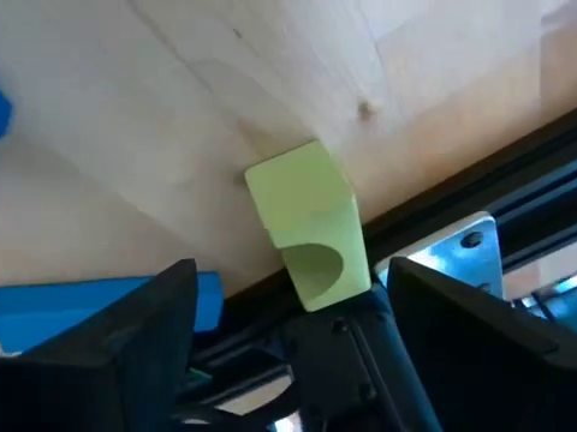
By how much should the gripper move forward to bring its tips level with the light green block seen at <311, 226>? Tell me briefly.
0.9 cm or so.
wrist camera vertical offset from the tool axis to the light green block seen at <311, 226>
Tell me briefly.
1.3 cm up in the wrist view.
